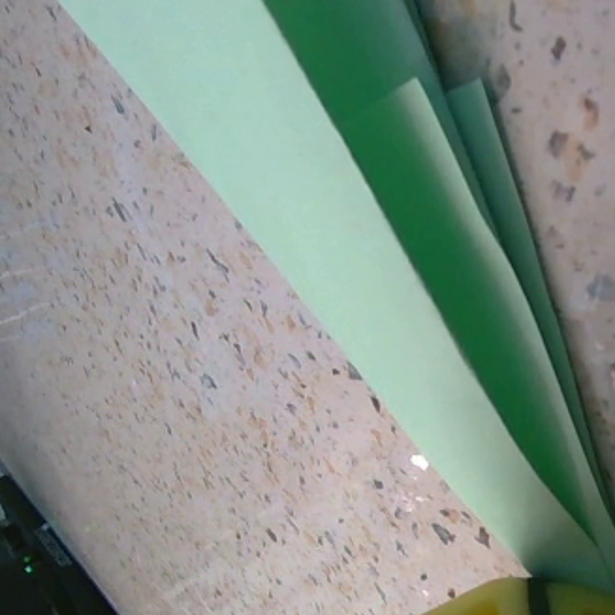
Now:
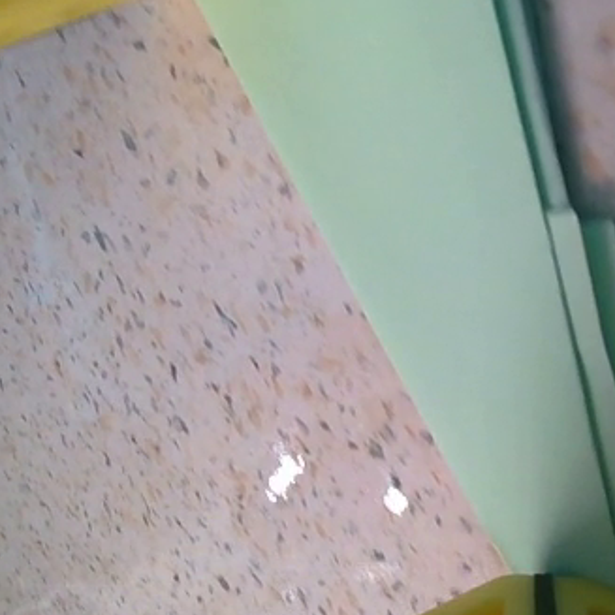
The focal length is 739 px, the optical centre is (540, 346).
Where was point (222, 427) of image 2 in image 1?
[239, 377]
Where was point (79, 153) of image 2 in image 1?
[88, 128]
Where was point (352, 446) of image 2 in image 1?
[336, 373]
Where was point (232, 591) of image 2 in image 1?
[279, 541]
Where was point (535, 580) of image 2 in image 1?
on the gripper
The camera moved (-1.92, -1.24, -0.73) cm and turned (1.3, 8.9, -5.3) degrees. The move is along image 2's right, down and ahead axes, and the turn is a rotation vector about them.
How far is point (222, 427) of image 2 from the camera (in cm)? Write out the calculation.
In image 1: (239, 377)
Lens distortion: small
Without the rotation = (239, 377) rotated by (-1.3, -8.9, 5.3) degrees = (92, 361)
Parallax in x = 92 − 222 = -130 px
Pixels from centre = 92 − 540 = -448 px
Depth = (focal length × move right − pixels from centre × move ahead) ÷ parallax = (739 × (-1.92) − (-448) × (-0.73)) ÷ (-130) = (-1418.88 − 327.04) ÷ (-130) = -1745.92 ÷ (-130) = 13.4 cm
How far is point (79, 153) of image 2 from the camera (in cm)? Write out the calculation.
In image 1: (88, 128)
Lens distortion: small
Without the rotation = (88, 128) rotated by (-1.3, -8.9, 5.3) degrees = (-58, 71)
Parallax in x = -58 − 79 = -137 px
Pixels from centre = -58 − 540 = -598 px
Depth = (focal length × move right − pixels from centre × move ahead) ÷ parallax = (739 × (-1.92) − (-598) × (-0.73)) ÷ (-137) = (-1418.88 − 436.54) ÷ (-137) = -1855.42 ÷ (-137) = 13.5 cm
